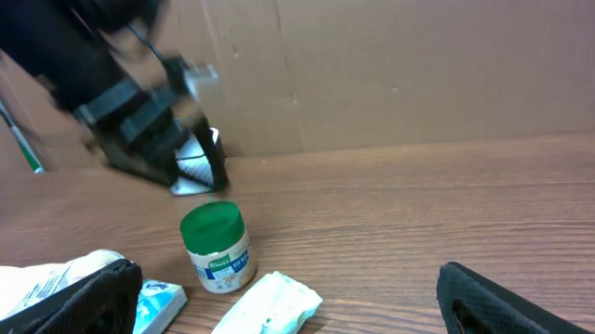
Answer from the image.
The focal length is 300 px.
How broad is the green cap in centimeters? Number only.
6.1
